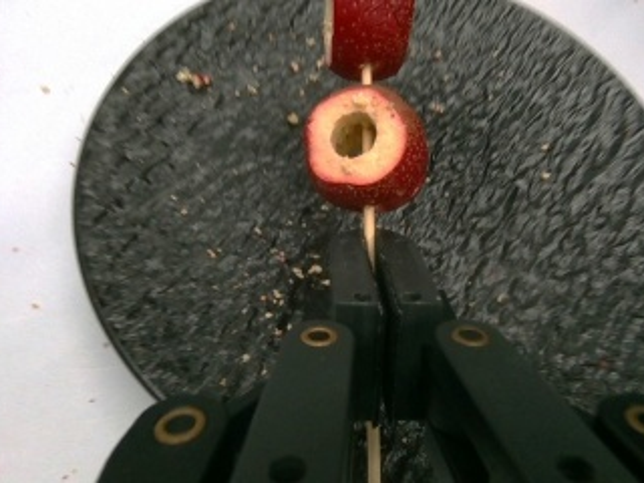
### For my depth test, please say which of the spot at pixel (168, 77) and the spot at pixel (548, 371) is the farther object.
the spot at pixel (168, 77)

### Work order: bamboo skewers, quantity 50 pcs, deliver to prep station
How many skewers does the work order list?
The work order lists 50 pcs.

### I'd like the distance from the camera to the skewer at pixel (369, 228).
approx. 102 mm

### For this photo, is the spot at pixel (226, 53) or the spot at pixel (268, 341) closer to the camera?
the spot at pixel (268, 341)

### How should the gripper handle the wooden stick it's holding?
Grip it firmly but gently and move slowly so the thin stick doesn't snap or shed the fruit.

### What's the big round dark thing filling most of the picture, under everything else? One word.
Plate

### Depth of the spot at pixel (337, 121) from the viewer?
approx. 96 mm

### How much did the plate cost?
I can't tell the plate's price from the photo.

